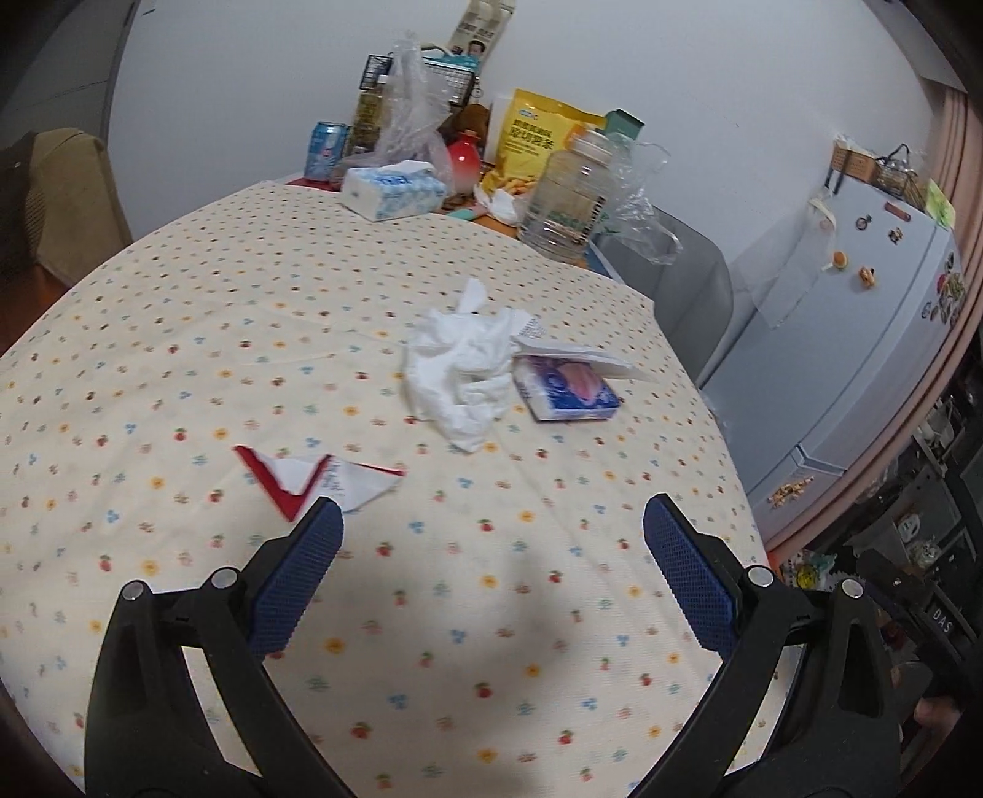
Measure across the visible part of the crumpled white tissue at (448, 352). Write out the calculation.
Physical size: about 7.5 cm
Endpoints: (415, 330), (507, 391)
Apparent size = sqrt((507 - 415)^2 + (391 - 330)^2) = 110 px
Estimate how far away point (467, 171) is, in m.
0.665
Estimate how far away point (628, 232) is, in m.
0.620
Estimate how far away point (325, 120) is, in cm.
77.8
